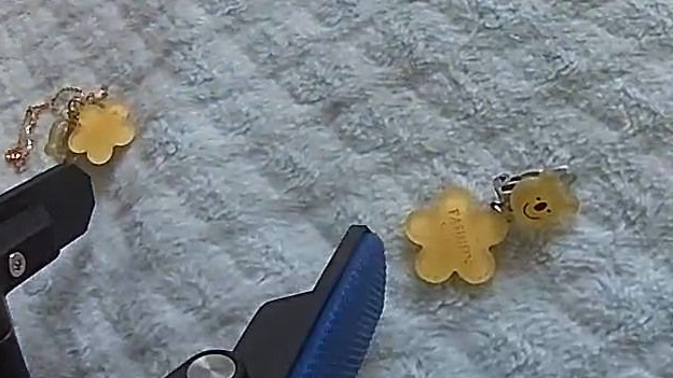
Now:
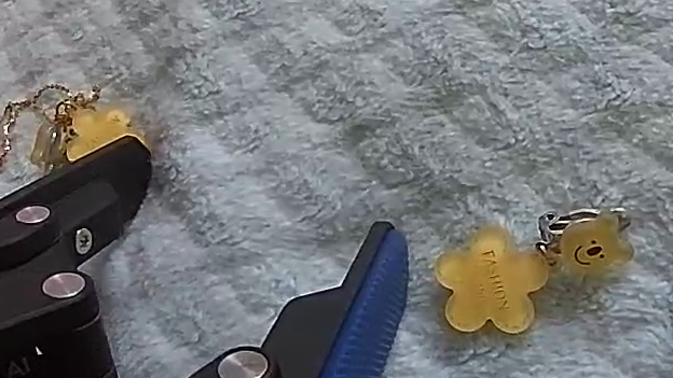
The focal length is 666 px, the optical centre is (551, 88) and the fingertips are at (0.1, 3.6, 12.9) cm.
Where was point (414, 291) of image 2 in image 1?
[388, 247]
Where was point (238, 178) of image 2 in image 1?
[234, 159]
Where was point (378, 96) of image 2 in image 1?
[352, 77]
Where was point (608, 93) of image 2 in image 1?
[558, 64]
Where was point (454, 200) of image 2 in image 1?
[421, 163]
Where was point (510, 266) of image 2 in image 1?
[473, 222]
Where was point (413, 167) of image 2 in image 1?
[383, 135]
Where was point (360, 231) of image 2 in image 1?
[339, 196]
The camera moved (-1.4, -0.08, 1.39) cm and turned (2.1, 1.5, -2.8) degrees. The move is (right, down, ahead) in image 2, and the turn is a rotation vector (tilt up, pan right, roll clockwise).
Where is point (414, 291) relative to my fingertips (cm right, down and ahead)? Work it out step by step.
Match in image 1: (388, 247)
Lens distortion: small
Without the rotation = (388, 247) rotated by (-2.1, -1.5, 2.8) degrees = (359, 265)
Parallax in x = 359 - 414 = -55 px
Pixels from centre = 359 - 551 = -192 px
Depth = (focal length × move right - pixels from centre × move ahead) / parallax = (666 × (-1.4) - (-192) × 1.39) / (-55) = (-932.4 - (-266.88)) / (-55) = -665.52 / (-55) = 12.1 cm
Right of the camera ≈ -2.6 cm
Down from the camera ≈ 3.9 cm
Offset = (right, down, depth) - fingertips = (-2.6, 3.9, 12.1) - (0.1, 3.6, 12.9) = (-2.7, 0.3, -0.8) cm
Between the fingers? maybe
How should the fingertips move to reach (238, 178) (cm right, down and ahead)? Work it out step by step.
Match in image 1: (234, 159)
Lens distortion: too large to triangulate
Depth ≈ 12.7 cm
Right of the camera ≈ -6.5 cm
Down from the camera ≈ 1.9 cm
Offset = (right, down, depth) - fingertips = (-6.5, 1.9, 12.7) - (0.1, 3.6, 12.9) = (-6.6, -1.7, -0.2) cm
Between the fingers? no
